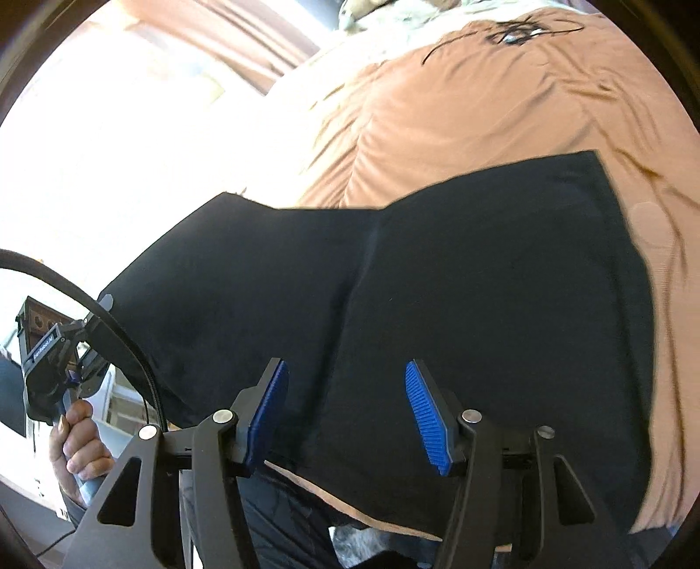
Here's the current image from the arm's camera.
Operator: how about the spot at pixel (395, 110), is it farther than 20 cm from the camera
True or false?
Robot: true
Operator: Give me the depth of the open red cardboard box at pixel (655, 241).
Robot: no open red cardboard box in this image
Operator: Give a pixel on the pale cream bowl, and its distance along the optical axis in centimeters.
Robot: not found
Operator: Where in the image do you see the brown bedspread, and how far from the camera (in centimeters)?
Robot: (460, 110), 25.6 cm
